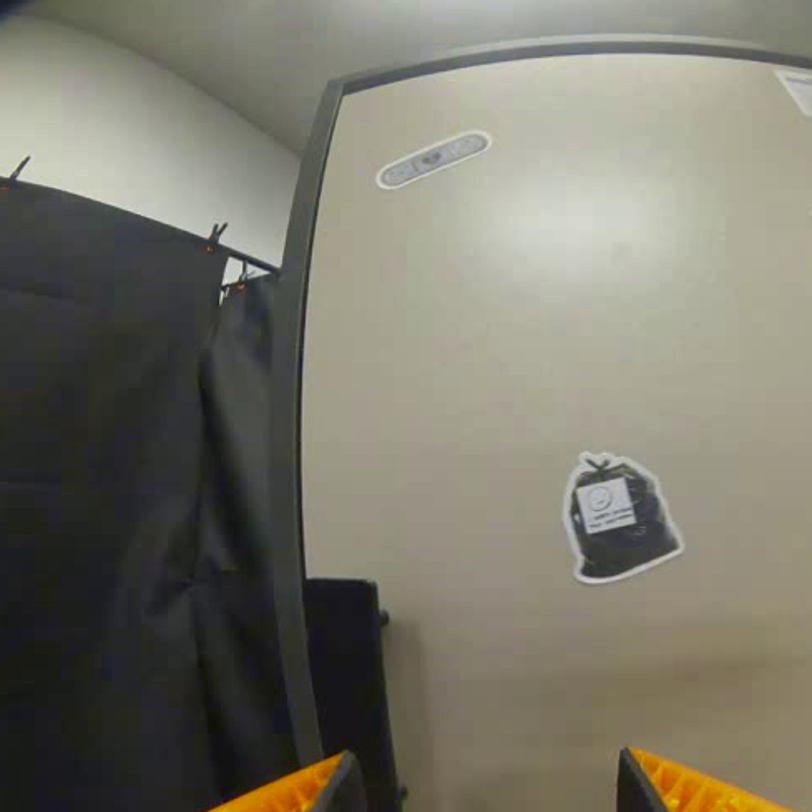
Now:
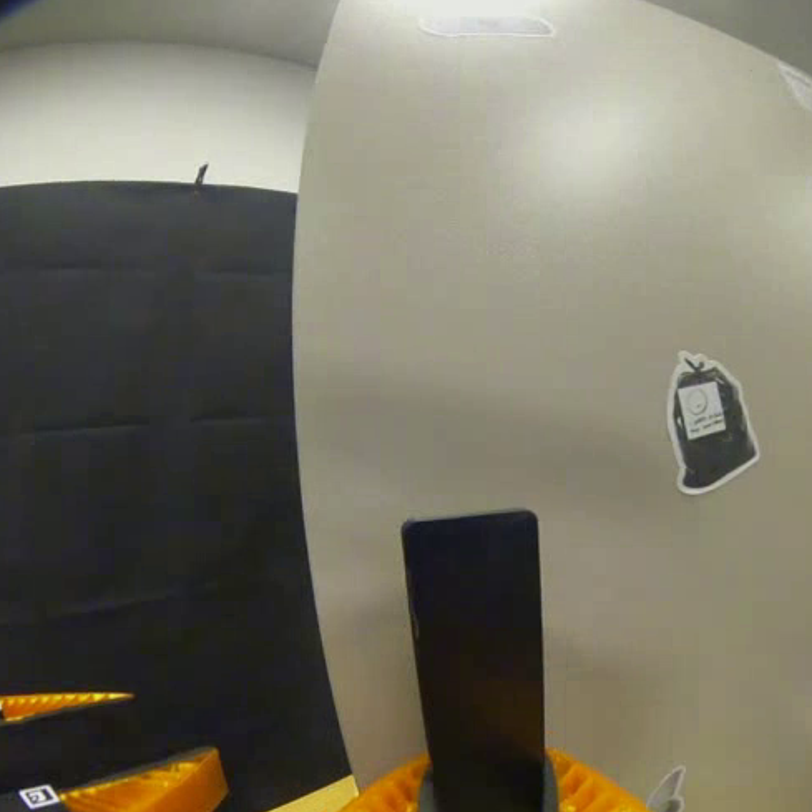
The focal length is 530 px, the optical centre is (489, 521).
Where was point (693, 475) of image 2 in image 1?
[593, 566]
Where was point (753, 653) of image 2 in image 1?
[649, 720]
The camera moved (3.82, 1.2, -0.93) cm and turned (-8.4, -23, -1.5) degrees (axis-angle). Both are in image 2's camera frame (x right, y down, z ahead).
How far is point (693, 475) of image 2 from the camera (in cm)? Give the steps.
Match in image 1: (593, 566)
Lens distortion: too large to triangulate
Depth by eye ≈ 15.8 cm
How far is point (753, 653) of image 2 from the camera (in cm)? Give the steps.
Match in image 1: (649, 720)
Lens distortion: too large to triangulate
Depth by eye ≈ 17.5 cm
